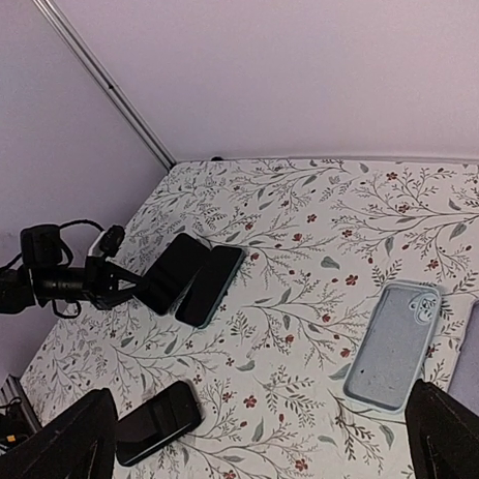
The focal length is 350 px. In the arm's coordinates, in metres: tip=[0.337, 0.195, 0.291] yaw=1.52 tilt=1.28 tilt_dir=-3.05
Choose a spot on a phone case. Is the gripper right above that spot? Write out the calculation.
Phone case: pixel (386, 365)
Going straight down, the gripper lands at: (392, 474)
Offset right in the image: about 0.015 m
Offset up in the image: about 0.118 m
Image right, in the arm's axes = (cos(yaw), sin(yaw)) = (cos(1.52), sin(1.52)) = (0.051, 0.999)
Image up, in the arm's axes = (-sin(yaw), cos(yaw)) = (-0.999, 0.051)
Move = offset right * image right + offset up * image up = 0.015 * (0.051, 0.999) + 0.118 * (-0.999, 0.051) = (-0.117, 0.021) m
Target = tip + move = (0.337, 0.195) + (-0.117, 0.021) = (0.220, 0.216) m
Distance to move = sqrt((-0.117)^2 + 0.021^2) = 0.119 m
Lined up (within 0.02 m)? 0.119 >= 0.02, so no
